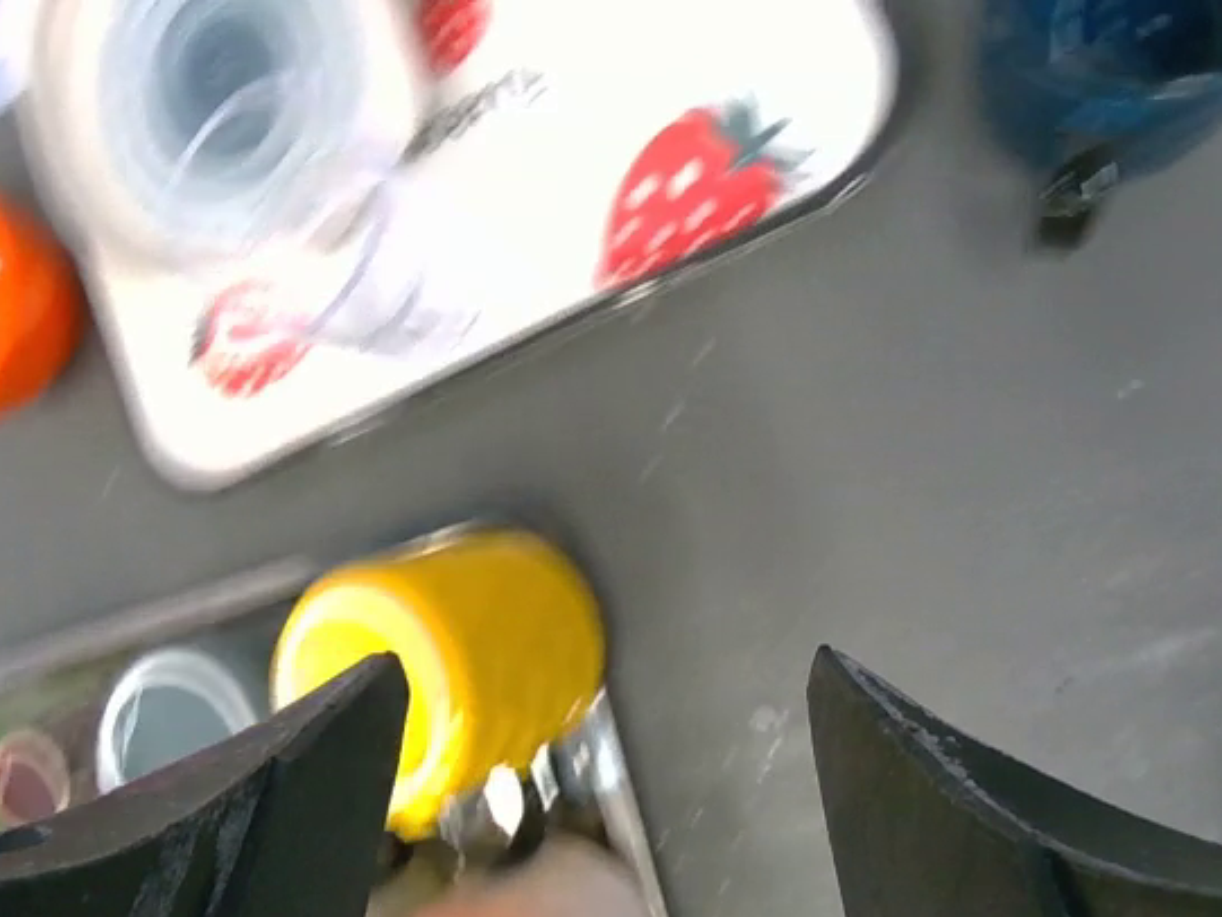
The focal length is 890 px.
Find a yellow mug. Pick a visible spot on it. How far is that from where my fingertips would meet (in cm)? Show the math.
Where the fingertips would meet: pixel (608, 670), depth: about 14.9 cm
Yellow mug: pixel (486, 615), depth: about 28.8 cm
Forward = object depth - fingertip depth = 28.8 - 14.9 = 13.9 cm
Right of the fingertips: about -4.3 cm
Down from the fingertips: about 0.1 cm
Total distance = sqrt(forward^2 + right^2 + down^2) = sqrt(13.9^2 + (-4.3)^2 + 0.1^2) = 14.6 cm
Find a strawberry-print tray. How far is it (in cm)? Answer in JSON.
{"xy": [597, 147], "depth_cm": 34.2}
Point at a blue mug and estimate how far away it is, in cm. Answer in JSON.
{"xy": [1098, 89], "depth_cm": 22.0}
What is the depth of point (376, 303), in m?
0.371
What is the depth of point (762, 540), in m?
0.336
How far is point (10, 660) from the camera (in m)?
0.451
